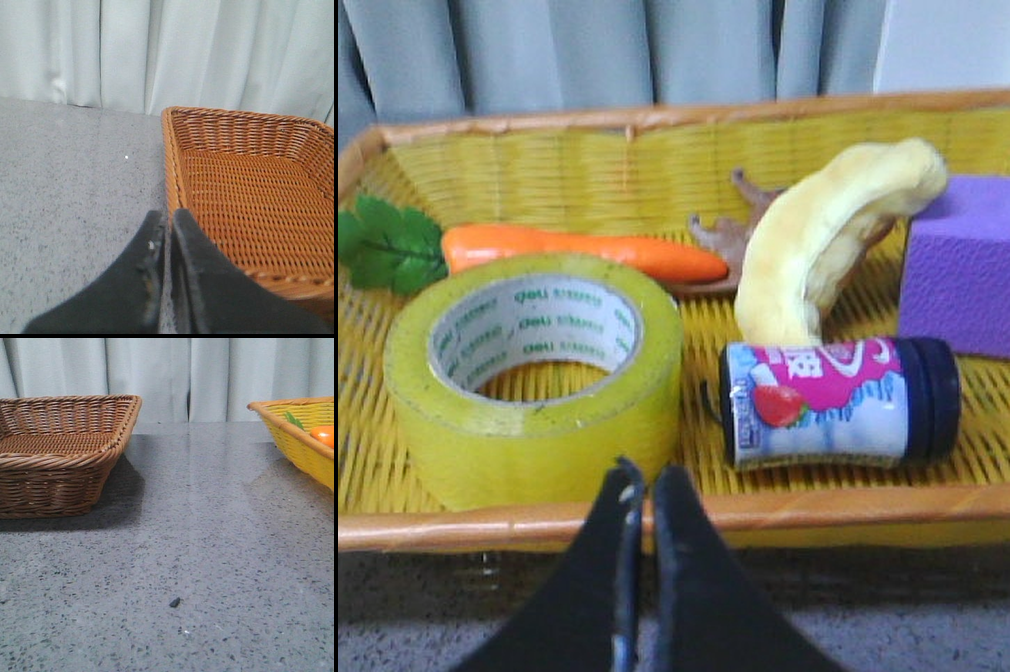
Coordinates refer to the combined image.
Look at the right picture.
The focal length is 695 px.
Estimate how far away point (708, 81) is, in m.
0.597
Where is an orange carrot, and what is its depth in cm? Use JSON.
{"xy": [667, 260], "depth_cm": 34.3}
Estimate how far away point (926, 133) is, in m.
0.397
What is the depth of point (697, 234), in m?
0.363
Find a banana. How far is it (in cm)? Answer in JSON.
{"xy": [824, 235], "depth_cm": 30.6}
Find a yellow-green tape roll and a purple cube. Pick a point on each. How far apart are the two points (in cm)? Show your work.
Yellow-green tape roll: pixel (535, 373), depth ≈ 32.2 cm
Purple cube: pixel (981, 262), depth ≈ 28.8 cm
Difference across the image ≈ 19.5 cm
Depth difference = 32.2 - 28.8 = 3.4 cm
Straight-line distance = √(difference across the image² + depth difference²) = √(19.5² + 3.4²) = 19.8 cm
